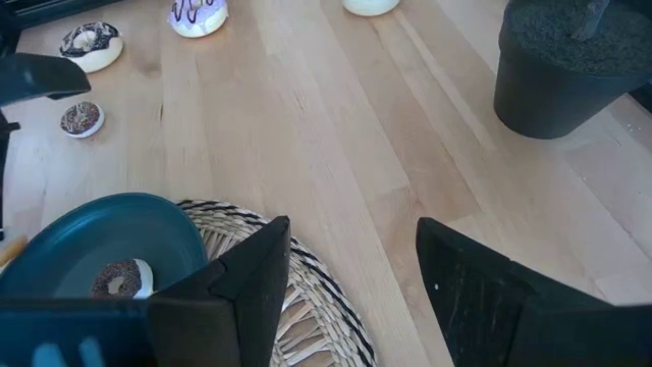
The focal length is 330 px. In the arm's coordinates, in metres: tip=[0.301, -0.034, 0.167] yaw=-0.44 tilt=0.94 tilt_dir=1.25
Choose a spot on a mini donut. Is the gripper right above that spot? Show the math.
Mini donut: pixel (132, 269)
Going straight down, the gripper lands at: (372, 329)
Gap right in the picture ≈ -0.195 m
Gap up in the picture ≈ 0.043 m
Picture right, in the arm's axes = (cos(yaw), sin(yaw)) = (cos(-0.44), sin(-0.44)) = (0.905, -0.426)
Picture up, in the arm's axes = (-sin(yaw), cos(yaw)) = (0.426, 0.905)
Move = gap right × picture right + gap up × picture up = -0.195 × (0.905, -0.426) + 0.043 × (0.426, 0.905) = (-0.158, 0.122) m
Goal = tip + move = (0.301, -0.034) + (-0.158, 0.122) = (0.143, 0.088) m
Length of the move = √((-0.158)² + 0.122²) = 0.200 m
Lined up (within 0.02 m)? 0.200 ≥ 0.02, so no
